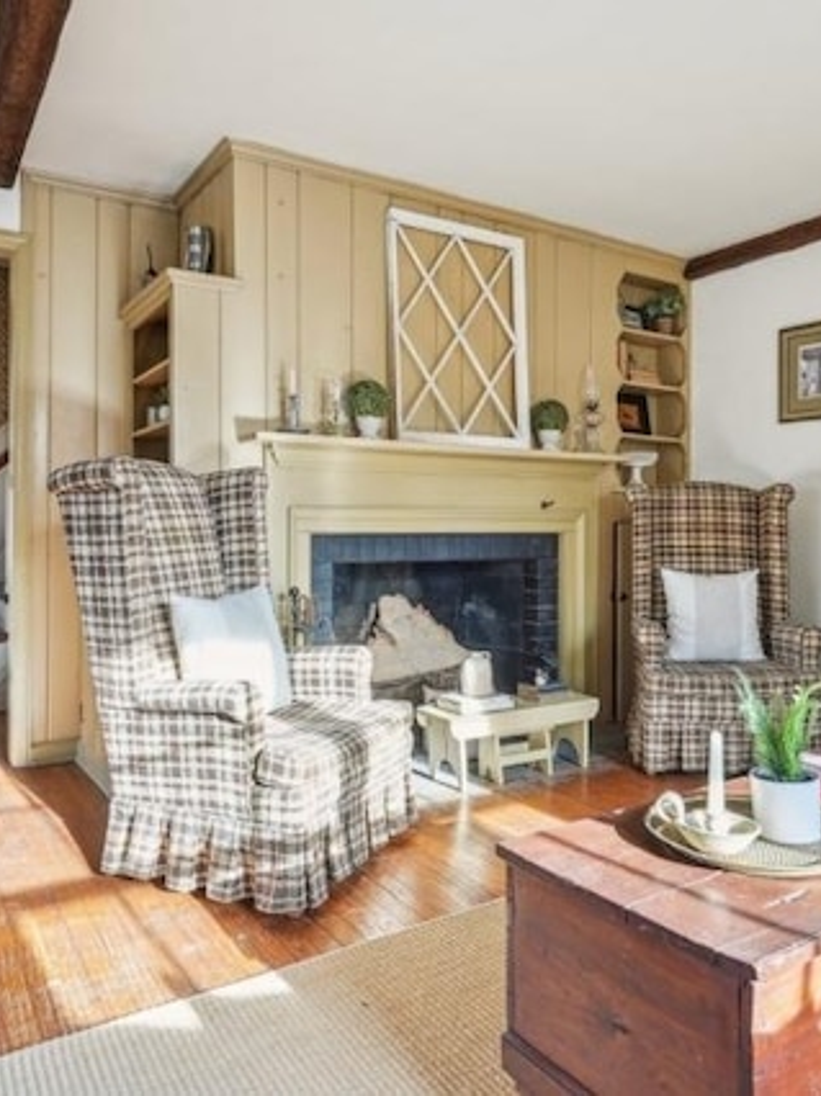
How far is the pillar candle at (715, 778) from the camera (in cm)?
140.6
